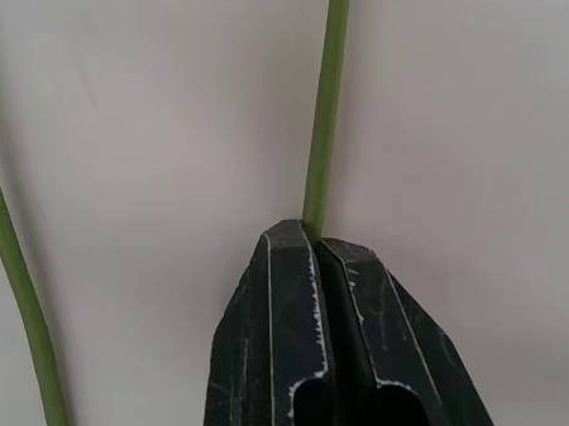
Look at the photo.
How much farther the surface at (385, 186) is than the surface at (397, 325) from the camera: four centimetres.
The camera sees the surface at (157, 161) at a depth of twelve centimetres.
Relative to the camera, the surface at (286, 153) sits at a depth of eleven centimetres.
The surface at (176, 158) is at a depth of eleven centimetres.
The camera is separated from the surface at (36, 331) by twelve centimetres.
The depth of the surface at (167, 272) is twelve centimetres.
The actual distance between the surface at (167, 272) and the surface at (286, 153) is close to four centimetres.
